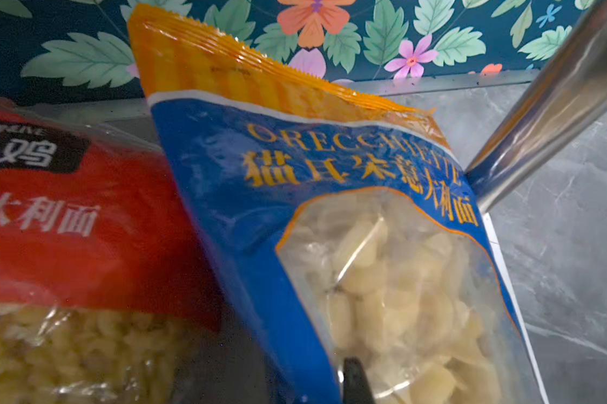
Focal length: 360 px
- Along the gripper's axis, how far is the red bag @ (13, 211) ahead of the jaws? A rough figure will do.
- 38 mm or so.
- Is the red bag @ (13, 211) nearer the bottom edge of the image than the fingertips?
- No.
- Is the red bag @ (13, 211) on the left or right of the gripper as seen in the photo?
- For the red bag @ (13, 211), it's left.
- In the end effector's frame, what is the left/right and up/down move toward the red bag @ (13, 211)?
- Shift 104 mm left and 26 mm up.
